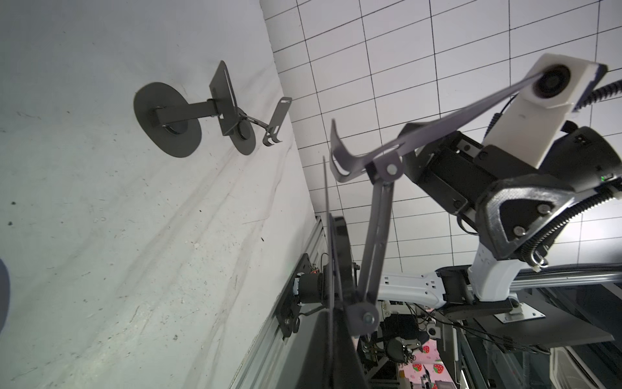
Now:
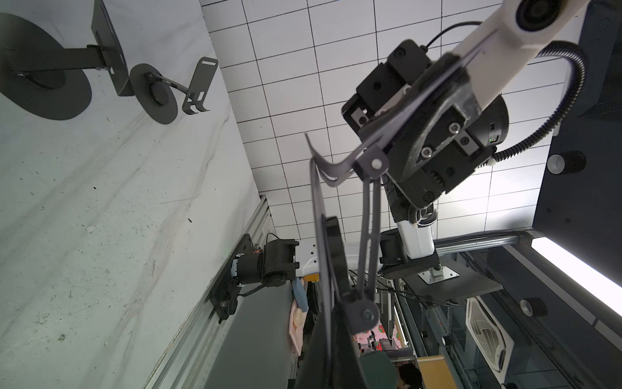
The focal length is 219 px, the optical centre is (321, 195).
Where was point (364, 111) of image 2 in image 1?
moved
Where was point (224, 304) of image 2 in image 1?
[288, 322]
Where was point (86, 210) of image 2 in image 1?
[195, 229]
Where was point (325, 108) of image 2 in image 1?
[380, 131]
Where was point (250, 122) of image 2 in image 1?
[309, 147]
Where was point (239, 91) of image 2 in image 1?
[301, 121]
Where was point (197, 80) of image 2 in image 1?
[275, 117]
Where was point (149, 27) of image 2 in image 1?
[238, 77]
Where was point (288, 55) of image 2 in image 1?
[345, 85]
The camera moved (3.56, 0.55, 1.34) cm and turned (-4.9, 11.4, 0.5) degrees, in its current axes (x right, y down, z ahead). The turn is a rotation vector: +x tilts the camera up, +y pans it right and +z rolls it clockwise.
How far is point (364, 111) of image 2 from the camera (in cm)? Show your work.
Match in image 1: it moved, so can't triangulate
Depth ≈ 17.5 cm
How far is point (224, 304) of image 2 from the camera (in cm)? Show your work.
Match in image 1: (288, 322)
Lens distortion: small, but non-square pixels can throw off triangulation
Depth ≈ 44.0 cm
